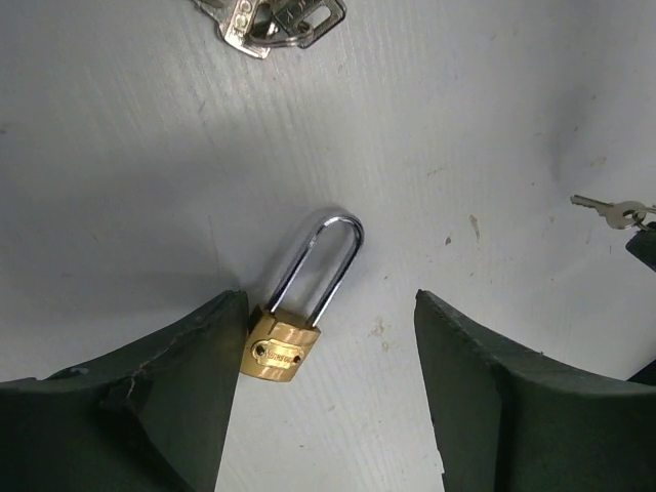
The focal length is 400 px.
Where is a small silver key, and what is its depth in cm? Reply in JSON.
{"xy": [622, 215], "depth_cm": 17.7}
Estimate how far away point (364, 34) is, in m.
0.133
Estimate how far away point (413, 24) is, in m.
0.139
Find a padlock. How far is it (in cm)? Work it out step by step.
Pixel: (281, 340)
Opposite edges: (254, 376), (352, 216)
Apparent size = √((352 − 254)² + (376 − 216)²) = 188 px
Physical size ≈ 7.3 cm
Distance from the camera = focal length × physical size ÷ apparent size = 400 × 7.3 ÷ 188 = 15.5 cm
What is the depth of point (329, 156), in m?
0.145
